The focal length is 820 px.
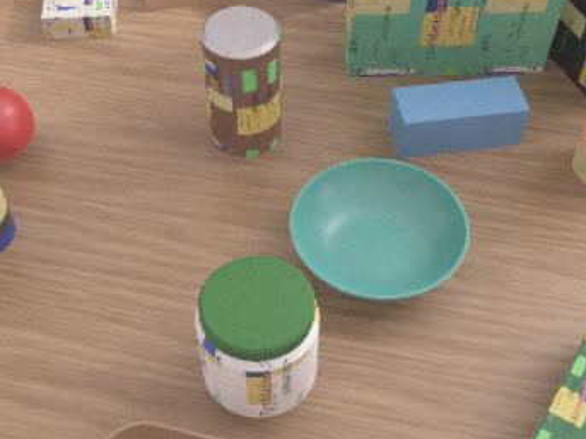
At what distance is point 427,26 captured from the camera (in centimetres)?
79.0

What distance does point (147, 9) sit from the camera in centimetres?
90.2

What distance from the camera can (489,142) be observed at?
767 mm

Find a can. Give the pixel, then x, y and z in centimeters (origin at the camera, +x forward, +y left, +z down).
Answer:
[243, 81], at (68.9, 4.0, -11.3)

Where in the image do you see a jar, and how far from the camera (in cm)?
(258,335), 53.3 cm

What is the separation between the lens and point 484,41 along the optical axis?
807mm
